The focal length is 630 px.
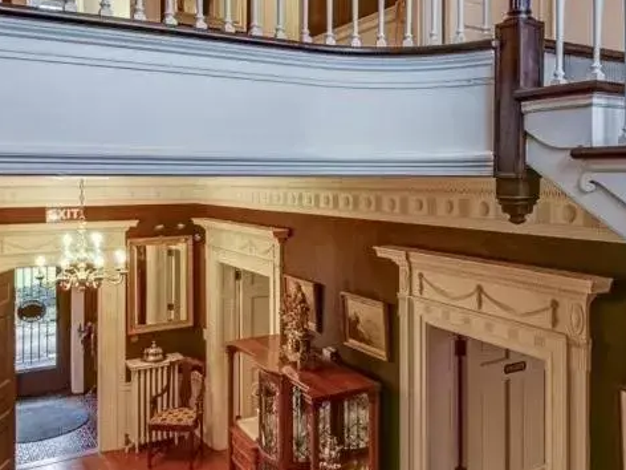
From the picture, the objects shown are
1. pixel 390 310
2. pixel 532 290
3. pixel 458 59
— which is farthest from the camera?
pixel 390 310

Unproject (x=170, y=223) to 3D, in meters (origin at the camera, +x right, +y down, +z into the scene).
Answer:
(-1.43, -0.12, 6.42)

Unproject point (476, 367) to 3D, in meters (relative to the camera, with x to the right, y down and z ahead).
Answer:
(0.95, 0.76, 3.61)

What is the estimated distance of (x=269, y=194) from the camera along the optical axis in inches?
199

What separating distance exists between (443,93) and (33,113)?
3.56 ft

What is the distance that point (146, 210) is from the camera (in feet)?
20.6

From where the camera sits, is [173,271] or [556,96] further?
[173,271]

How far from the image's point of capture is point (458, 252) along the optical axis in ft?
10.5

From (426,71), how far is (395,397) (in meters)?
2.43

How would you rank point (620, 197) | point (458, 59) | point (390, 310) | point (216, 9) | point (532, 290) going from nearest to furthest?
point (620, 197)
point (458, 59)
point (532, 290)
point (390, 310)
point (216, 9)

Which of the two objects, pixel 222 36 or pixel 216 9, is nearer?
pixel 222 36

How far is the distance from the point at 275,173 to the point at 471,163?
57 cm

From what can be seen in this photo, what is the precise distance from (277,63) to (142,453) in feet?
18.3

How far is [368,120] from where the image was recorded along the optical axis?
1812mm

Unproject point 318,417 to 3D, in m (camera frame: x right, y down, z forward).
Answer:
(0.04, 1.07, 3.74)

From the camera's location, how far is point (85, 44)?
1465mm

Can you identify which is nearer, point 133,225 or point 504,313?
point 504,313

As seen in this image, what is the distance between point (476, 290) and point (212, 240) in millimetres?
3683

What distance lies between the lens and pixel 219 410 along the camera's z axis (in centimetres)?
634

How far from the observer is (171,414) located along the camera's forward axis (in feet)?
20.4

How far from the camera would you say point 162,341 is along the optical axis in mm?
6556

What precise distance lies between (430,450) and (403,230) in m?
1.24

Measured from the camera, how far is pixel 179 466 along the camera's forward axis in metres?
6.08
